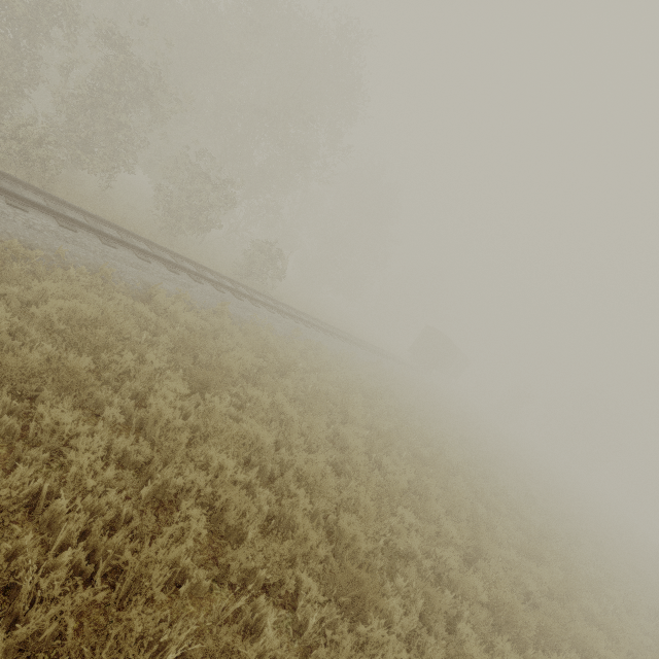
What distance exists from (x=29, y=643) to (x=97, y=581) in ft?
1.55

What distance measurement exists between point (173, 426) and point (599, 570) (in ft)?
49.1

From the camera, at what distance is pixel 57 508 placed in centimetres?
311

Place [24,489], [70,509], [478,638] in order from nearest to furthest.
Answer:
[24,489], [70,509], [478,638]

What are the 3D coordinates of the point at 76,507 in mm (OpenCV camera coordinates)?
(-2531, 1778, 3299)

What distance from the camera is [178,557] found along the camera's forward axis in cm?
333

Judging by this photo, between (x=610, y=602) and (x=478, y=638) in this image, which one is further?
(x=610, y=602)

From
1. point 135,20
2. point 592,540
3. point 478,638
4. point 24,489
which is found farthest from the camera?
point 135,20

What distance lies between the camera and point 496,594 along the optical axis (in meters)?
6.09

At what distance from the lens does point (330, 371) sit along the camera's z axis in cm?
1426

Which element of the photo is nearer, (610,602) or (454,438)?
(610,602)

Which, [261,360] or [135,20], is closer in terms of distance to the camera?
[261,360]

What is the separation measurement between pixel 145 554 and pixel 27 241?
728cm

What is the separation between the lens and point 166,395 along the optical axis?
527 centimetres

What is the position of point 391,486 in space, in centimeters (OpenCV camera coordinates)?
(145, 366, 768)

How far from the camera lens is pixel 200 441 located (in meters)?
5.13

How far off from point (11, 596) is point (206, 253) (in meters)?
18.6
